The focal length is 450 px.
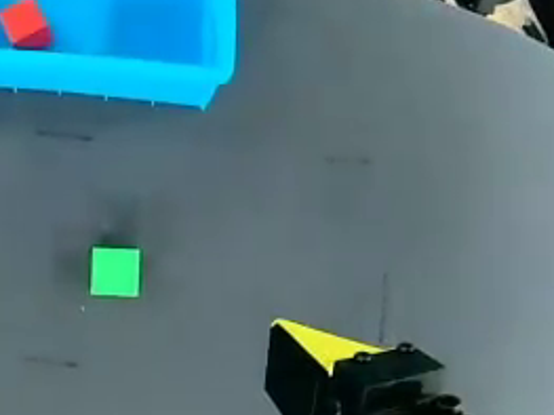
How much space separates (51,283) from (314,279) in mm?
186

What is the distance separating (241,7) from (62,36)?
146 millimetres

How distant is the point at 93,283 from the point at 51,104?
0.436 feet

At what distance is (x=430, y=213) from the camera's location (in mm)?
369

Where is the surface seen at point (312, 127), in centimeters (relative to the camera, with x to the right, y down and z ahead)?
(2.9, -6.0, 34.2)

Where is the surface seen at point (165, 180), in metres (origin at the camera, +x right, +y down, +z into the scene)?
(-0.077, -0.019, 0.300)

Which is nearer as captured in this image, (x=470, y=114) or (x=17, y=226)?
(x=17, y=226)

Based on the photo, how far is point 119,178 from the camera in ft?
0.949

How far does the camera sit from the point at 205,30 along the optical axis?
0.312 meters

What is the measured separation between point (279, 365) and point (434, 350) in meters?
0.296

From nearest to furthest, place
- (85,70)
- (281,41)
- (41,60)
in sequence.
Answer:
(41,60)
(85,70)
(281,41)

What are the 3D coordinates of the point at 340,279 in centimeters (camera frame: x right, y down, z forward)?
(5.0, 5.3, 33.5)

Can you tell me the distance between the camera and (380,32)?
14.91 inches

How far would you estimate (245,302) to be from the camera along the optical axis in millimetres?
309

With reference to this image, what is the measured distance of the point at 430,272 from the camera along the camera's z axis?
1.192 feet

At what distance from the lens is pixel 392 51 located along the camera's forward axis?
0.380 m

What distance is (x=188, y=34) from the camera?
0.316 meters

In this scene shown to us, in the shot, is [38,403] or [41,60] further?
[38,403]

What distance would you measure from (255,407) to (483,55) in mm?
395

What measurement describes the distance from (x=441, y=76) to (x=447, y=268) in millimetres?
172

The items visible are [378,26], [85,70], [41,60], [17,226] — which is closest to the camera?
[41,60]

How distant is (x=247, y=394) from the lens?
303mm

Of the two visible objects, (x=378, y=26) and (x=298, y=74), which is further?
(x=378, y=26)
